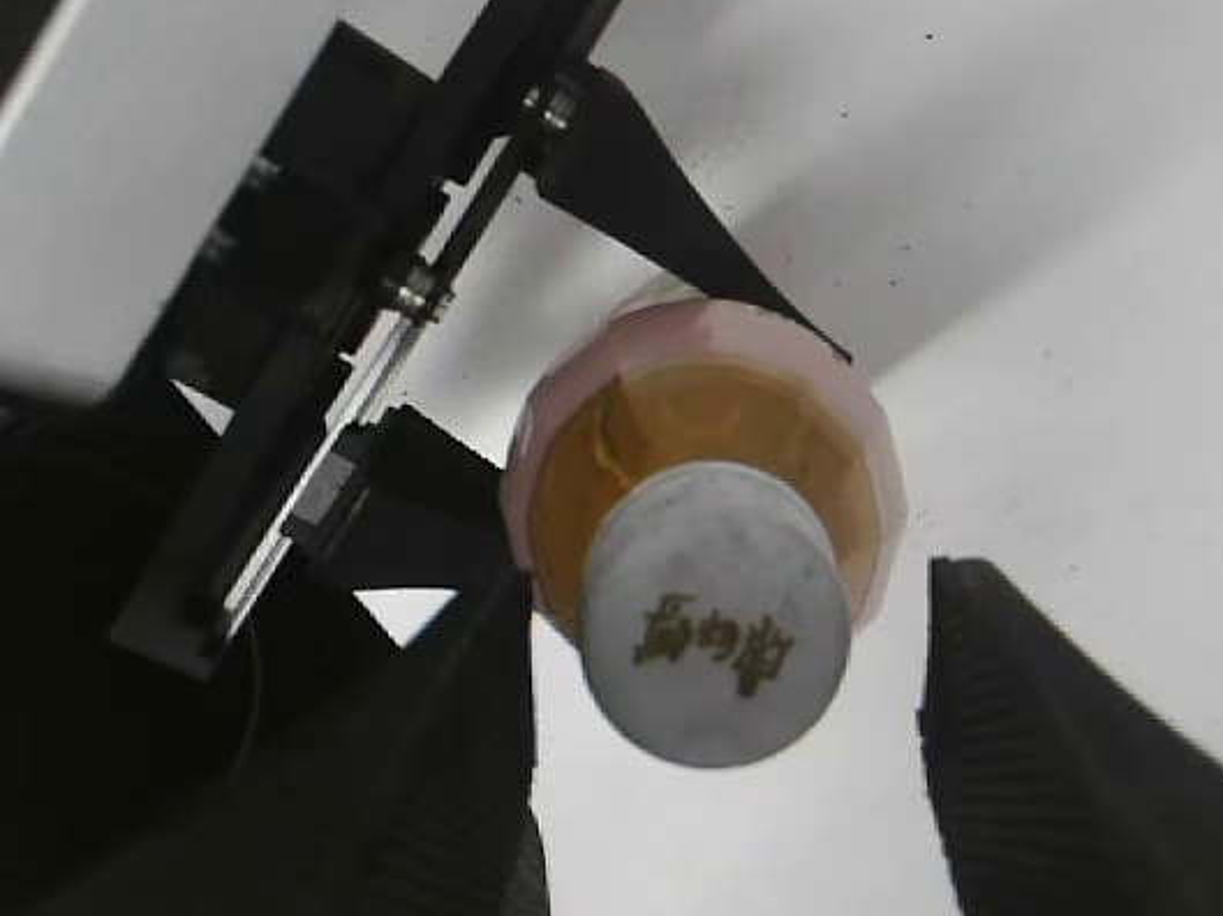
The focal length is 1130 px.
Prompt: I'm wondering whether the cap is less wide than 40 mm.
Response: yes

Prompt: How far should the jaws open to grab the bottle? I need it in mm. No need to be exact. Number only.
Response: 56

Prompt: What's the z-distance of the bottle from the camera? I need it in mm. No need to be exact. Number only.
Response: 114

